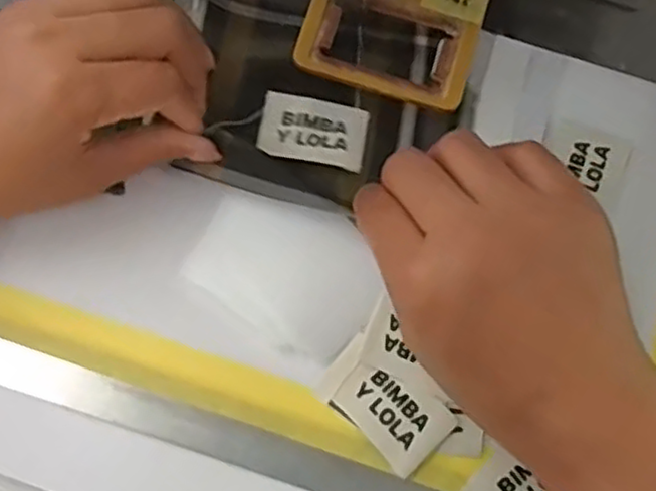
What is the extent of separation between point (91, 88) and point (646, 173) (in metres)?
0.258

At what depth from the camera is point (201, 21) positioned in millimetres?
339

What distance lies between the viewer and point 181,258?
0.317 meters

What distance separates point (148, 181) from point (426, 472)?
0.180 metres

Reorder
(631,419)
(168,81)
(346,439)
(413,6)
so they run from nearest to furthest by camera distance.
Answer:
(631,419), (168,81), (346,439), (413,6)

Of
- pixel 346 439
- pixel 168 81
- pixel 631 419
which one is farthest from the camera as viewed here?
pixel 346 439

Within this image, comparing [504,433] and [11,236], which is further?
[11,236]

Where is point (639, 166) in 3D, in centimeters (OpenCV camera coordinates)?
(14.9, -3.8, 34.8)

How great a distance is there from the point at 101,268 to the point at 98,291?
0.011 metres

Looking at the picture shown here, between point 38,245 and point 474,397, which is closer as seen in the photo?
point 474,397

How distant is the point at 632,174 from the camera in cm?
34.6

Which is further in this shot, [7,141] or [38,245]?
[38,245]

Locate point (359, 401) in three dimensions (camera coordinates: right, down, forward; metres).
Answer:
(0.013, 0.067, 0.302)

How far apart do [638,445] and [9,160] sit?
244mm

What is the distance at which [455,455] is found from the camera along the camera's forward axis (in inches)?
11.95

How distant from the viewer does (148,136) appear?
287 millimetres

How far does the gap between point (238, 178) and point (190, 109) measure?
38 mm

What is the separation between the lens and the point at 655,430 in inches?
9.07

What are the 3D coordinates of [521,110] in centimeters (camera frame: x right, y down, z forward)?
(9.5, -6.7, 35.3)

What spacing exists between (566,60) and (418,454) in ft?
0.687

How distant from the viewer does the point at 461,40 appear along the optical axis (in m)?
0.338

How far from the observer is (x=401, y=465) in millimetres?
294

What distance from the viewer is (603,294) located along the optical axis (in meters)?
0.240
